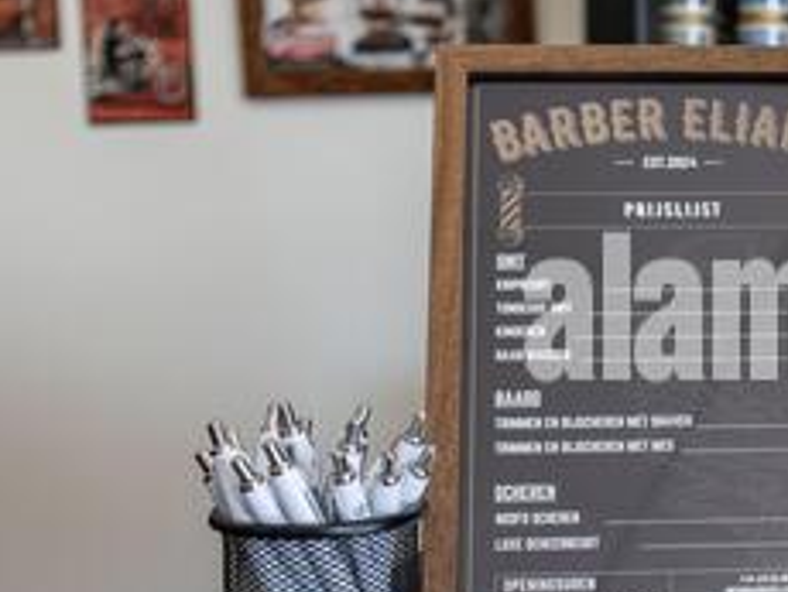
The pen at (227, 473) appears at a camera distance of 110 centimetres.
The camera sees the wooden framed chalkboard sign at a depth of 120 centimetres.
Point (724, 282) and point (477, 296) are 12 centimetres apart.
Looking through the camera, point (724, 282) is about 121 centimetres away.
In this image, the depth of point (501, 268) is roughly 121 centimetres.
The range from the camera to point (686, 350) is 120 centimetres.
